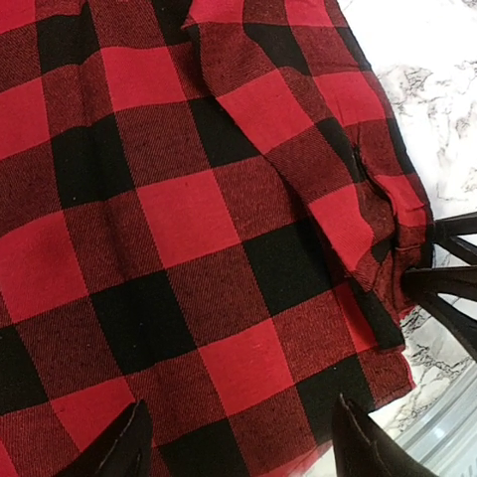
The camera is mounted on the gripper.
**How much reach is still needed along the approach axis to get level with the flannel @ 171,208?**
8.3 cm

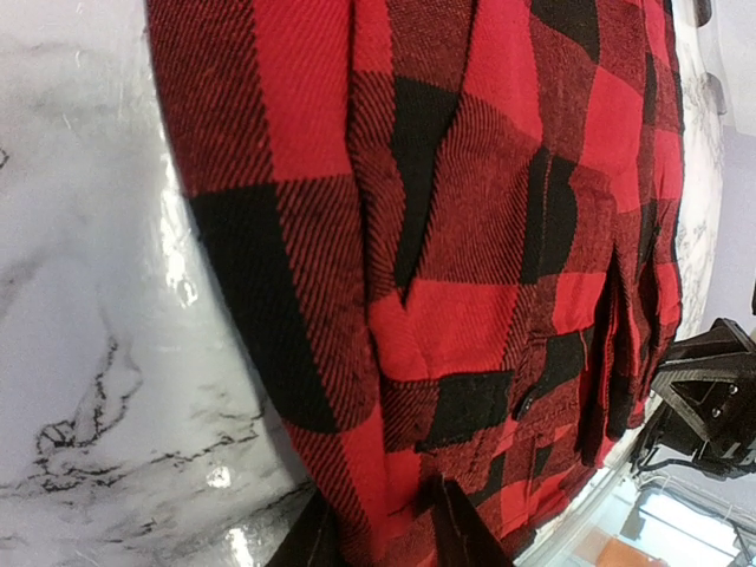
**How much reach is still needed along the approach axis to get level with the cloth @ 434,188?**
1.4 cm

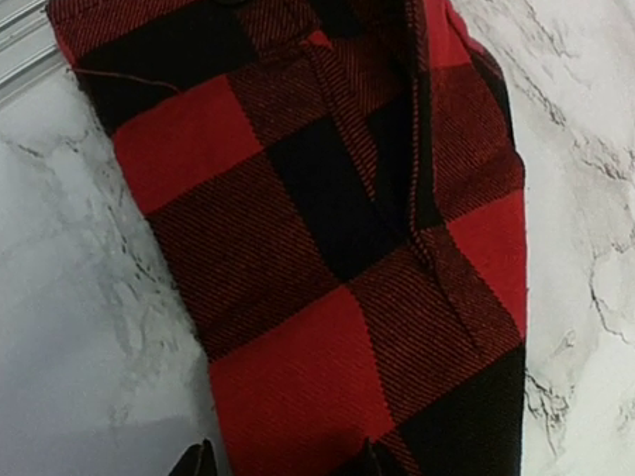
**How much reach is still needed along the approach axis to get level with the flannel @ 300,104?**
4.8 cm

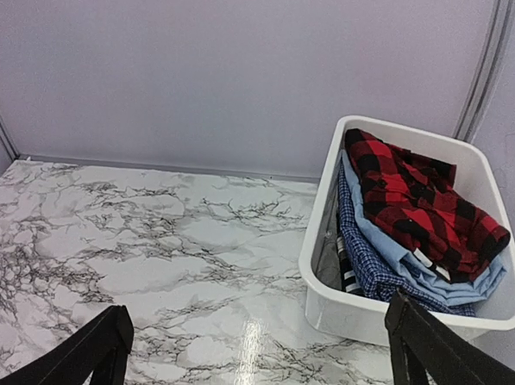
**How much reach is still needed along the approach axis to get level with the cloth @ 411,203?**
24.0 cm

